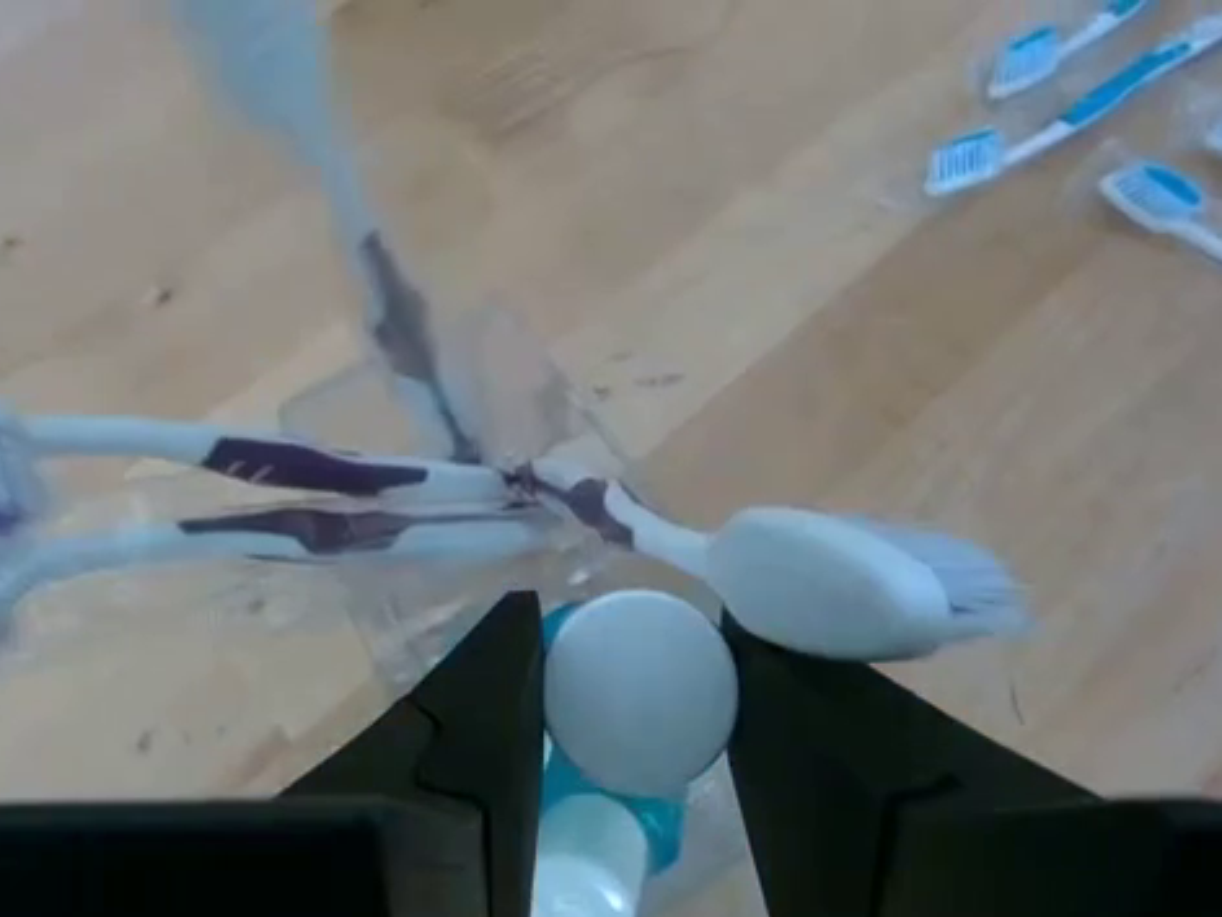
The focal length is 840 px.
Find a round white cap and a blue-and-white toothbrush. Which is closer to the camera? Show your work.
Round white cap: at (638, 664), depth ≈ 9.0 cm
Blue-and-white toothbrush: at (1036, 53), depth ≈ 31.0 cm
Comparison: 9.0 < 31.0
Closer: round white cap
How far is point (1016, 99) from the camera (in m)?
0.305
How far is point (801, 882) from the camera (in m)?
0.076
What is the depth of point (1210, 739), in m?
0.257
